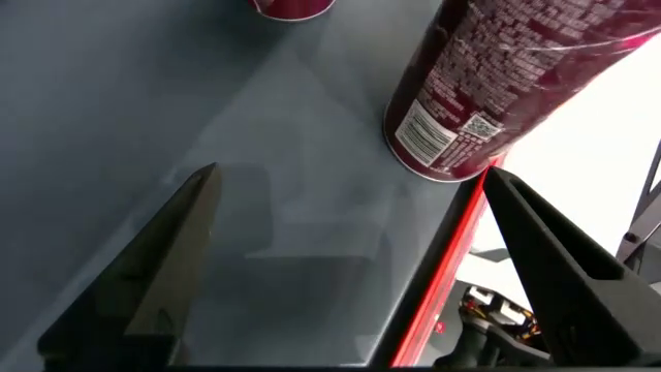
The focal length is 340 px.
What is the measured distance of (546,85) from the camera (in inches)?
4.29

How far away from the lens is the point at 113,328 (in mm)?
65

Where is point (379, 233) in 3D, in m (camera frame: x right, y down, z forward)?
(0.024, 0.019, 0.166)

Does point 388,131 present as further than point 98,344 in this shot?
Yes

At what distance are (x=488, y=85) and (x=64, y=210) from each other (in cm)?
19.1

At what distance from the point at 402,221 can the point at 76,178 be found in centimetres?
16.1

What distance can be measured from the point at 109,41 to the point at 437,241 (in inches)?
8.38

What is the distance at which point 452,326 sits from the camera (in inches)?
35.27

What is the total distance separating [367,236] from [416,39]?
12.9 cm

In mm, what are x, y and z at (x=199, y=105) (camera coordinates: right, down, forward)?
(-70, -47, 182)

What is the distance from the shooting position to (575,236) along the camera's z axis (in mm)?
90

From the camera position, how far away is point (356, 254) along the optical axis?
0.529 feet

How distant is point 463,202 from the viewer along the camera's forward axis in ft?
0.60

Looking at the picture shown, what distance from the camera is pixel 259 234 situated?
161 millimetres

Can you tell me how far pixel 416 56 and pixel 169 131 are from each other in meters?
0.13

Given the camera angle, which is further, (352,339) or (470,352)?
(470,352)

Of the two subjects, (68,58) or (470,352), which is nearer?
(68,58)

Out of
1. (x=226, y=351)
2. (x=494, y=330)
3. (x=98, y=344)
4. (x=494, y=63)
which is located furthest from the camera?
(x=494, y=330)

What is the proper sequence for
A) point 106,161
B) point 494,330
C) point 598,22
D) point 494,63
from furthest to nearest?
point 494,330
point 106,161
point 494,63
point 598,22

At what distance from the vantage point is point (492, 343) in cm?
88.5

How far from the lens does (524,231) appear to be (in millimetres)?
101

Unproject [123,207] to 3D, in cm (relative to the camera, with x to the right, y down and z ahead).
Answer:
(-9.9, 0.6, 16.1)

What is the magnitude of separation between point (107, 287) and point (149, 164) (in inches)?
4.38
